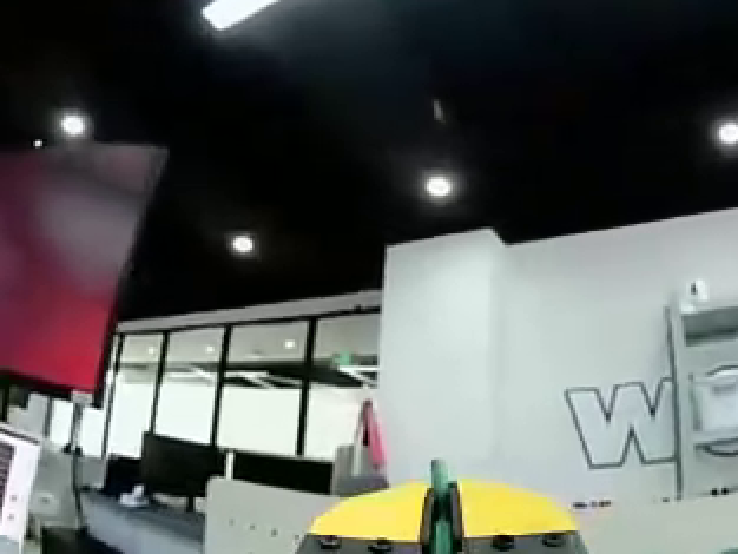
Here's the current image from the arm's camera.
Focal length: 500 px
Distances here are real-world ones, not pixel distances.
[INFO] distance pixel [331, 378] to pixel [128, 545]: 221 centimetres
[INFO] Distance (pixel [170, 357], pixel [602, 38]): 501 centimetres
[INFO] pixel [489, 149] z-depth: 284 centimetres
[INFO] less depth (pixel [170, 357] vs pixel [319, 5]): Pixel [319, 5]
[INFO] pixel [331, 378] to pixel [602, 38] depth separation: 193 centimetres
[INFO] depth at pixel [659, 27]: 185 centimetres
